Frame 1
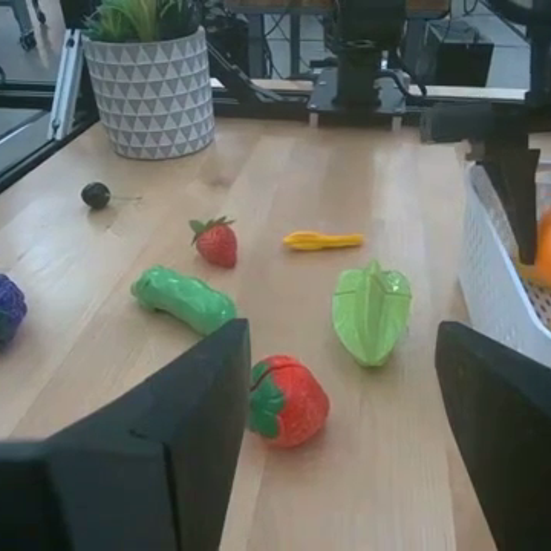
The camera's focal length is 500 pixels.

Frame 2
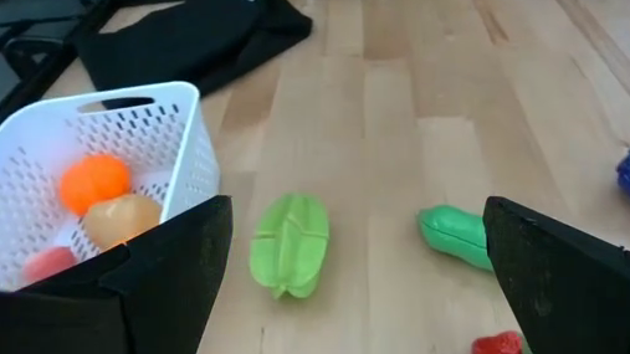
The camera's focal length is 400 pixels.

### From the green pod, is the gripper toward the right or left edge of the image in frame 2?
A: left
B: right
A

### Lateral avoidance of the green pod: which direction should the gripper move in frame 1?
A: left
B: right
B

